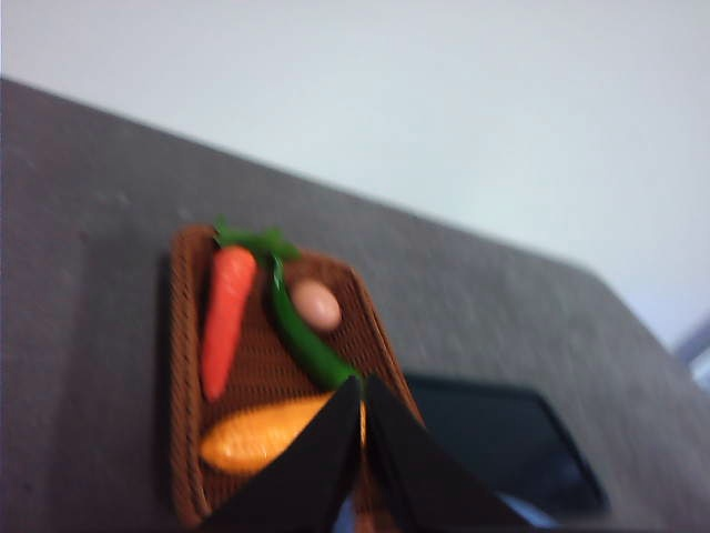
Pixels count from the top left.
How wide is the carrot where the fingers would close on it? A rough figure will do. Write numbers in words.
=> three centimetres
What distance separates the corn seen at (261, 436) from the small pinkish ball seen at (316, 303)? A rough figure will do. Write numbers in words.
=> eighteen centimetres
